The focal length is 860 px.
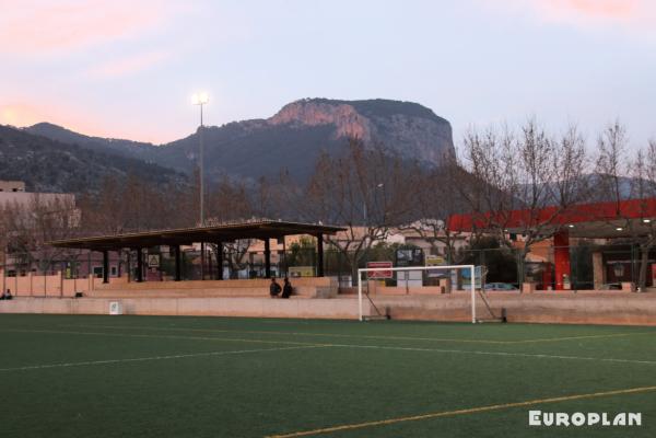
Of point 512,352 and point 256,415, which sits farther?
point 512,352

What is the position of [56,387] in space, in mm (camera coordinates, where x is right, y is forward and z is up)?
(-4245, 13359, -2622)

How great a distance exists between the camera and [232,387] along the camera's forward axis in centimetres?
1273

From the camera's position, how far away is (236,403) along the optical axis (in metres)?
11.0

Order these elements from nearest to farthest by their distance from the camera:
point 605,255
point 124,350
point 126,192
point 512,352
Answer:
point 512,352 < point 124,350 < point 605,255 < point 126,192

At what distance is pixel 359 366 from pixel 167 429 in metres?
6.64

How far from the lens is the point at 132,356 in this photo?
1894cm

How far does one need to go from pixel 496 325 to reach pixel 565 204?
74.1ft

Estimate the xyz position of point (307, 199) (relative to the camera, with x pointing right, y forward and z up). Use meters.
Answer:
(-1.53, 64.69, 1.45)

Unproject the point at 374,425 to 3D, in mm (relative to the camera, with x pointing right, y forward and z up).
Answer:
(492, 9055, -2182)

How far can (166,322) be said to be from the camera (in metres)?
35.7

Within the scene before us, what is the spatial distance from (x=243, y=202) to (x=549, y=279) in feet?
134

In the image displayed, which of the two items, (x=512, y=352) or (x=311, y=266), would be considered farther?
(x=311, y=266)

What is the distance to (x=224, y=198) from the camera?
235 feet

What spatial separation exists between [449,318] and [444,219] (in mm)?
32771

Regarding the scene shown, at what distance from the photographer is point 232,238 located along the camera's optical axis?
46.1 metres

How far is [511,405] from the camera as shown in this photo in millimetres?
10164

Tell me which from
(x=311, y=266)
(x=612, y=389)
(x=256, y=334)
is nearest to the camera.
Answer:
(x=612, y=389)

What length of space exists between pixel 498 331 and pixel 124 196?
5854 centimetres

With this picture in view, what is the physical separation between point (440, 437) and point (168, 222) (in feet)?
237

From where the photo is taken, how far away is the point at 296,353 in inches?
736

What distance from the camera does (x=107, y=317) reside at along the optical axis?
4319cm

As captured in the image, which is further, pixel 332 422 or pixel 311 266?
pixel 311 266
